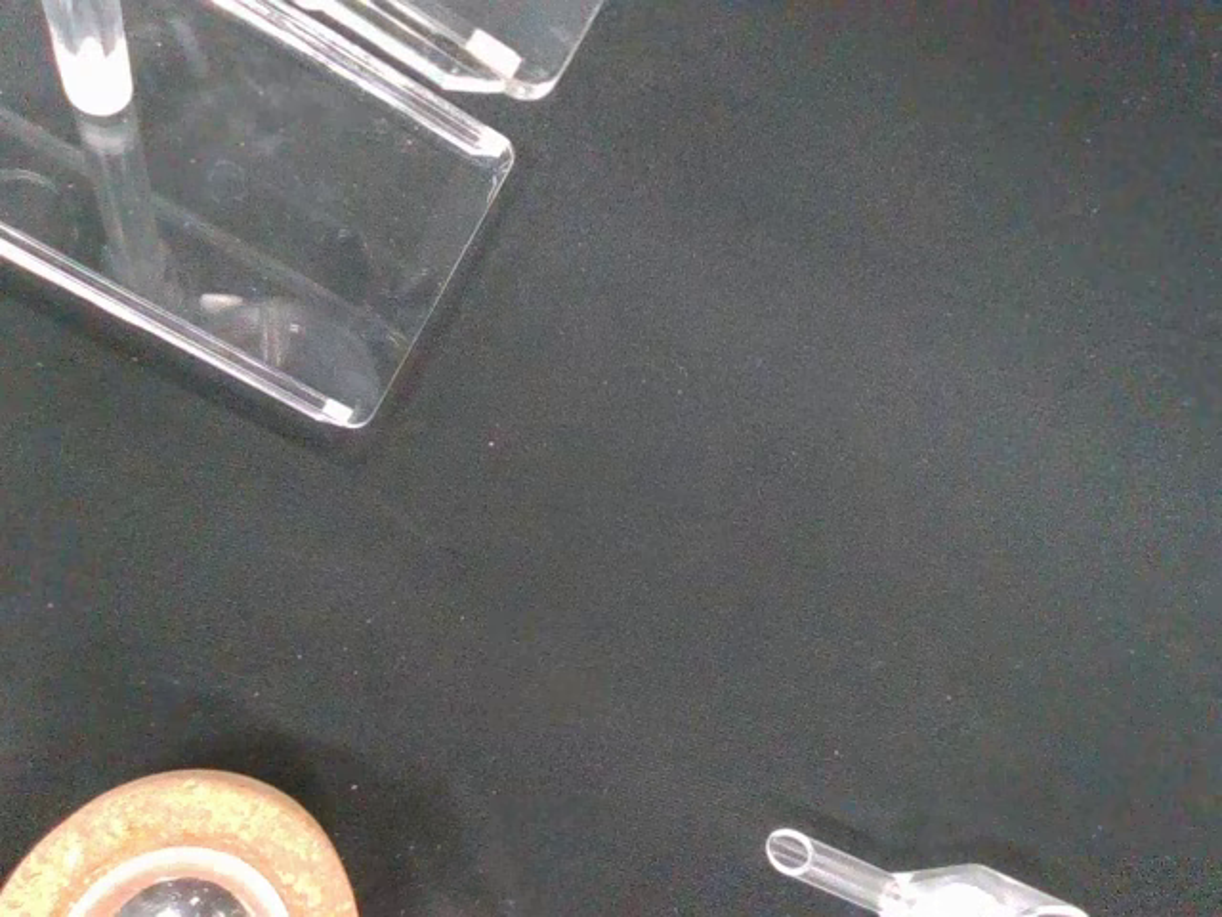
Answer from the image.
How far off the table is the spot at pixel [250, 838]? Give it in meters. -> 0.027 m
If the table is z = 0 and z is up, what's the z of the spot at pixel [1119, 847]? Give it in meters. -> 0.000 m
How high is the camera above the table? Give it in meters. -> 0.310 m
